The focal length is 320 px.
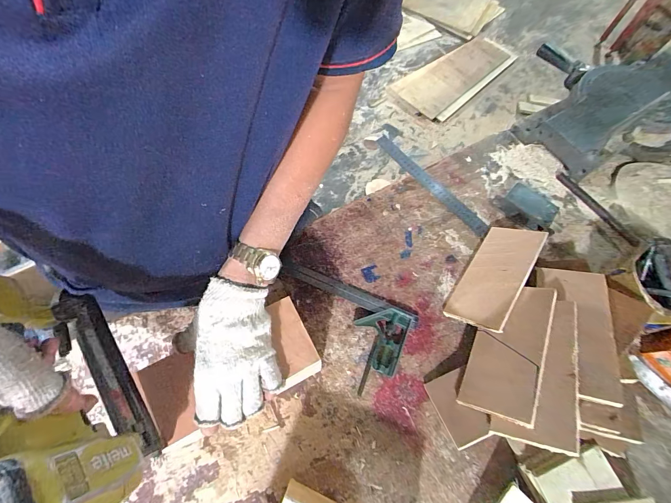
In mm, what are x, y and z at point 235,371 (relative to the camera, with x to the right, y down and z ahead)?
(-98, 118, 313)

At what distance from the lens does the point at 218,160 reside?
0.254 metres

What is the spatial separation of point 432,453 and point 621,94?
2.967 ft

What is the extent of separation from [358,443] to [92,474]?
312 mm

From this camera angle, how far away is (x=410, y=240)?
56.9cm

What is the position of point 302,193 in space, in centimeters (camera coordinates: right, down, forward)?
(-3.6, -6.4, 35.6)

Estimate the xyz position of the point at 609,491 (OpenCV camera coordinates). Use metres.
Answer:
(0.321, 0.281, 0.372)

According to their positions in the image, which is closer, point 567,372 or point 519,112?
point 567,372

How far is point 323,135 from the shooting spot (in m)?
0.346

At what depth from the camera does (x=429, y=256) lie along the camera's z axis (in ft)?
1.819

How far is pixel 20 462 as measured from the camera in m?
0.184

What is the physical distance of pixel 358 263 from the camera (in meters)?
0.546

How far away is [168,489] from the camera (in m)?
0.399

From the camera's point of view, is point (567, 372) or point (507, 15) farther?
point (507, 15)

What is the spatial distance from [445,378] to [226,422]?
29.7cm

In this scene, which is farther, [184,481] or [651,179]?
[651,179]

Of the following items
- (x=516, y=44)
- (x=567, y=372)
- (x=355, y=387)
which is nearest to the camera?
(x=567, y=372)

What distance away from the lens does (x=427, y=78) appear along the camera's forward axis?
1781 millimetres

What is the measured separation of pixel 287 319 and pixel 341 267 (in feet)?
0.590

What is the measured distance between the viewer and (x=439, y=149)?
62.00 inches

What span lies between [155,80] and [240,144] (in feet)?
0.254

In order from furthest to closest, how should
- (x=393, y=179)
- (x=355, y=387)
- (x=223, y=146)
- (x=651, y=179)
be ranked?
1. (x=393, y=179)
2. (x=651, y=179)
3. (x=355, y=387)
4. (x=223, y=146)
